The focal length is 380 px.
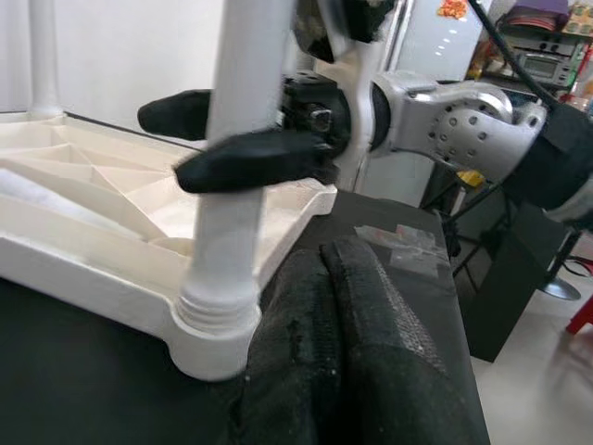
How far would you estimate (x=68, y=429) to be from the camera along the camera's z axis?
16.8 centimetres

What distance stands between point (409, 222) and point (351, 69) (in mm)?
395

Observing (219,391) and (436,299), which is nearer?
(219,391)

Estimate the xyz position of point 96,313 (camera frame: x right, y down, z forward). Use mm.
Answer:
(-126, 57, 232)

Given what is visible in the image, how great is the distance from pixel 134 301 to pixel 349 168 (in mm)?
146

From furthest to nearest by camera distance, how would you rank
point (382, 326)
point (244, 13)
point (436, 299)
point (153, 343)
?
point (436, 299)
point (153, 343)
point (244, 13)
point (382, 326)

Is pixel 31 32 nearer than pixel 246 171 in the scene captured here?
No

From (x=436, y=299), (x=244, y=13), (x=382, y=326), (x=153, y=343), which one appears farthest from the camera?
(x=436, y=299)

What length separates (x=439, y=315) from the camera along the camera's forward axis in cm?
33.9

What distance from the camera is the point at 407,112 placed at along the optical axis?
0.24m

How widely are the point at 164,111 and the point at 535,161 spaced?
0.23 m

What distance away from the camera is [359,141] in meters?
0.21

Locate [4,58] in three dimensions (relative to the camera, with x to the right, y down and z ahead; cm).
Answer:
(-43.7, -23.8, 55.4)

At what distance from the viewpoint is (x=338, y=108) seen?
20.6 centimetres

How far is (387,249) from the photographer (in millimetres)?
454

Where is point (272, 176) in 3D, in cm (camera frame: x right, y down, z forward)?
(-1.3, -2.0, 16.9)

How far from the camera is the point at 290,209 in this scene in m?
0.44

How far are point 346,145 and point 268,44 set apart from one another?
72 millimetres

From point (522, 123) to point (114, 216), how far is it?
0.29 m

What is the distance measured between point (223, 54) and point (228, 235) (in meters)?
0.08

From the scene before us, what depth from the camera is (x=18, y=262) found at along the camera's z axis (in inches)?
9.12

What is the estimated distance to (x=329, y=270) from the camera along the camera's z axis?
7.8 cm

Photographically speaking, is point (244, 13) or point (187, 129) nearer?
point (244, 13)
